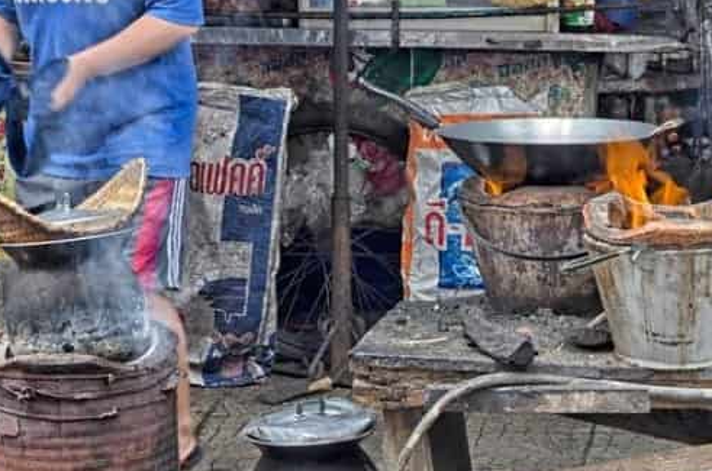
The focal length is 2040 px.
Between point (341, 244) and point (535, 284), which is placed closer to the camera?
point (535, 284)

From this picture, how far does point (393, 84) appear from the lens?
26.4ft

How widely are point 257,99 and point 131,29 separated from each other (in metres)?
1.80

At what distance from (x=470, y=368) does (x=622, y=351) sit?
0.41m

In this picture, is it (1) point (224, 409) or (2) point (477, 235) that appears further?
(1) point (224, 409)

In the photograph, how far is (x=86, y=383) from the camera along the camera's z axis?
5.70m

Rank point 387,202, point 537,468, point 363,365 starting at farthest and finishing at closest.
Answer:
point 387,202
point 537,468
point 363,365

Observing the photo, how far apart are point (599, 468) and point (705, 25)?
3.31 metres

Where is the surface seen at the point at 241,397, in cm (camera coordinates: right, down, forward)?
(-44, 63, 796)

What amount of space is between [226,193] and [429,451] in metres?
2.57

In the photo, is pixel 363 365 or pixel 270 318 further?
pixel 270 318

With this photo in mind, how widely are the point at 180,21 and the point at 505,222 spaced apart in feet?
4.04

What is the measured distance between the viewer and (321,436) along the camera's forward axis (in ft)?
20.1

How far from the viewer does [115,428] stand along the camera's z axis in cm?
577

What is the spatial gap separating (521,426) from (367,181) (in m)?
1.39

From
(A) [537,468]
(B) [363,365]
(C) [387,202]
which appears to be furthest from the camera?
(C) [387,202]

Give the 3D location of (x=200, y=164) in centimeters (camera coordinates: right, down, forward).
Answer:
(-61, -28, 804)

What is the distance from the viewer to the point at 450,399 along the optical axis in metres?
5.37

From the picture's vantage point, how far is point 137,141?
6.35 m

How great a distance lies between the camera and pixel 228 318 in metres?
8.06

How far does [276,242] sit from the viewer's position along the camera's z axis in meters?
8.02

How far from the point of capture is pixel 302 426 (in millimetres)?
6184

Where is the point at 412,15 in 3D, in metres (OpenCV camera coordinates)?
(0.22, -0.87, 8.02)
